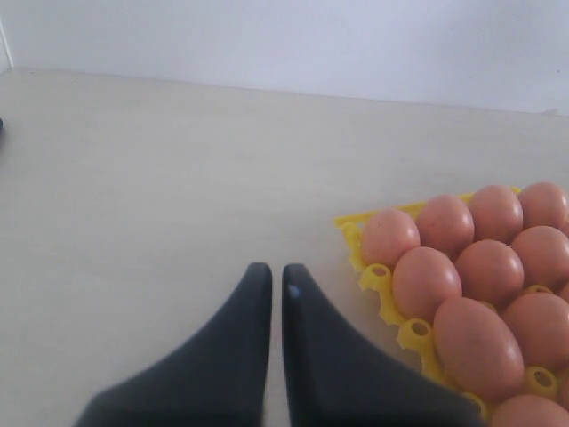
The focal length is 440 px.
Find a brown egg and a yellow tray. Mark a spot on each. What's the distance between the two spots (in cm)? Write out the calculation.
Brown egg: pixel (425, 279), depth ≈ 27.3 cm
Yellow tray: pixel (415, 333), depth ≈ 26.9 cm
Offset across the image ≈ 3.2 cm
Depth offset = 27.3 − 26.9 = 0.4 cm
Distance = √(offset across the image² + depth offset²) = √(3.2² + 0.4²) = 3.2 cm
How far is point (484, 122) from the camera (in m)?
0.624
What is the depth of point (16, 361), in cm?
28.8
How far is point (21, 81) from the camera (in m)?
0.643
